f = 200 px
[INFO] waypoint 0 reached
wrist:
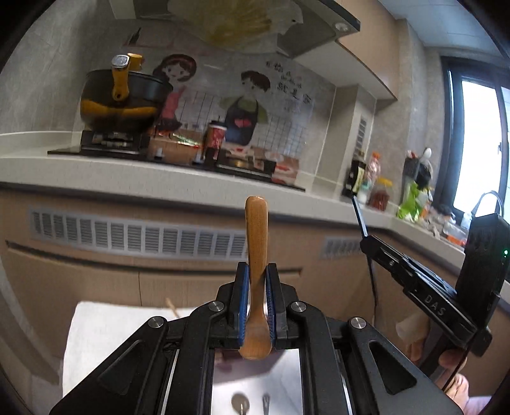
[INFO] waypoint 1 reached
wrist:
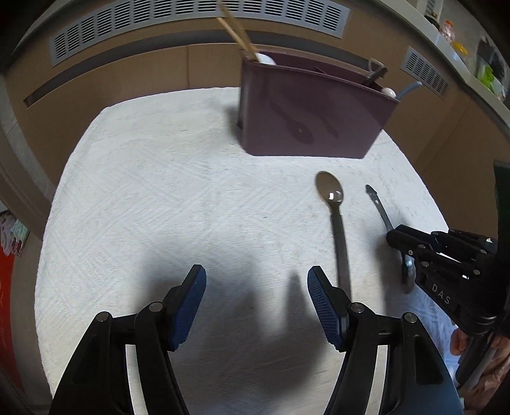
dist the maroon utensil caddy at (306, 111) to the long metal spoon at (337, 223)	112 millimetres
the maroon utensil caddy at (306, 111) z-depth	167 millimetres
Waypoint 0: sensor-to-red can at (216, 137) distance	787 millimetres
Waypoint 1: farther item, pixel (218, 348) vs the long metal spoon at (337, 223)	the long metal spoon at (337, 223)
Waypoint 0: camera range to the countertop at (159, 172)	296 millimetres
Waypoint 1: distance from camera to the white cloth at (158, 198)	166 millimetres
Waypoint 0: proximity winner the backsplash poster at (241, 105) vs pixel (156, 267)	pixel (156, 267)
